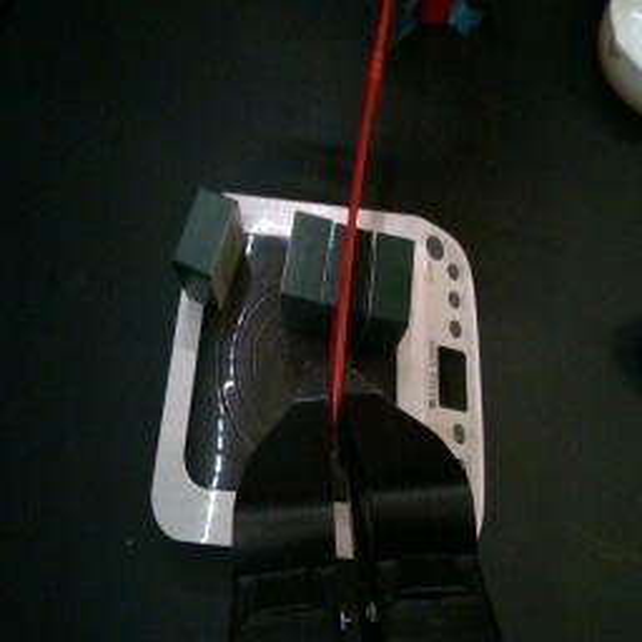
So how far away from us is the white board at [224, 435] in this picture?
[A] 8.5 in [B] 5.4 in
A
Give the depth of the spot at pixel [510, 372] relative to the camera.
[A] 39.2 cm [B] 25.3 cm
B
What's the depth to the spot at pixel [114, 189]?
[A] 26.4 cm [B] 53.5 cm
A
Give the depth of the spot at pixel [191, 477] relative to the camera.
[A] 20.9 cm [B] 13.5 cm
A
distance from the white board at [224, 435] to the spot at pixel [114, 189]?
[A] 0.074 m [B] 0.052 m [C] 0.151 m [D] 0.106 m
C
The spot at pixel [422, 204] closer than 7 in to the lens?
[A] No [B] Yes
A
